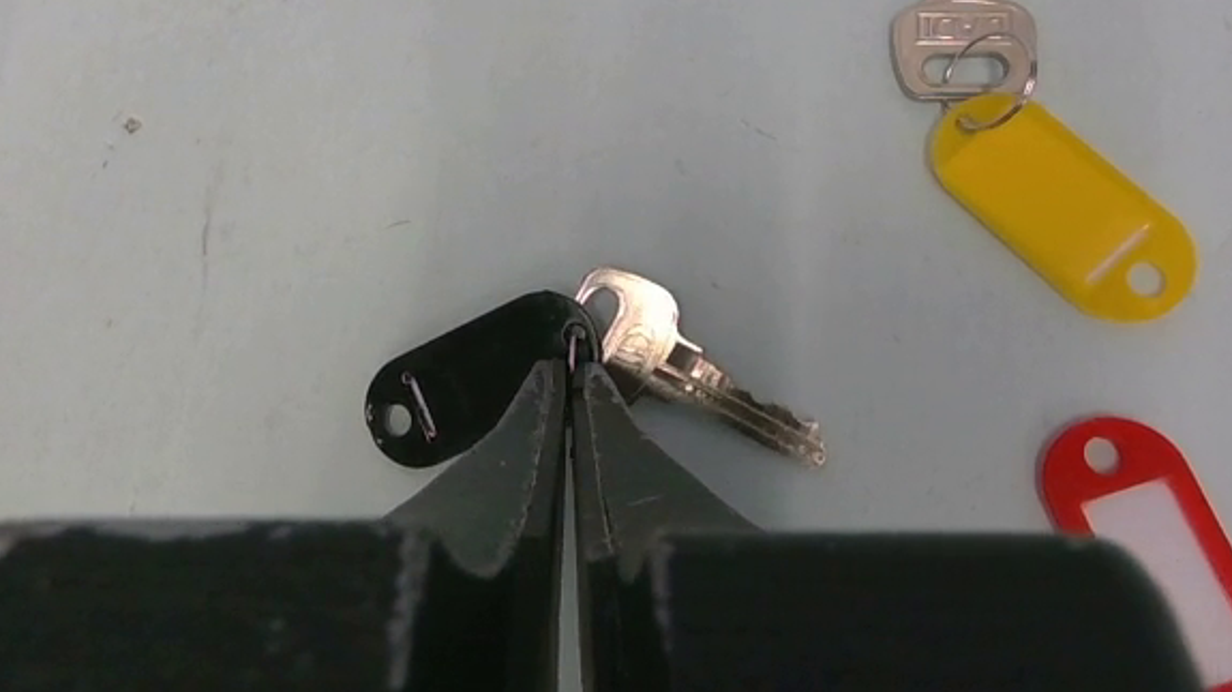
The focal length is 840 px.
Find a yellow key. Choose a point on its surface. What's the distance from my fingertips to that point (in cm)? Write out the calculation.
Where the fingertips would meet: pixel (568, 385), depth ≈ 14.9 cm
Yellow key: pixel (1063, 208), depth ≈ 14.3 cm
Forward = object depth - fingertip depth = 14.3 - 14.9 = -0.6 cm
Right of the fingertips ≈ 8.5 cm
Down from the fingertips ≈ -3.1 cm
Total distance = sqrt(forward^2 + right^2 + down^2) = sqrt((-0.6)^2 + 8.5^2 + (-3.1)^2) = 9.1 cm
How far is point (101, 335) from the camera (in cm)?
18.4
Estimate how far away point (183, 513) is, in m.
0.171
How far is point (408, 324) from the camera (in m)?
0.169
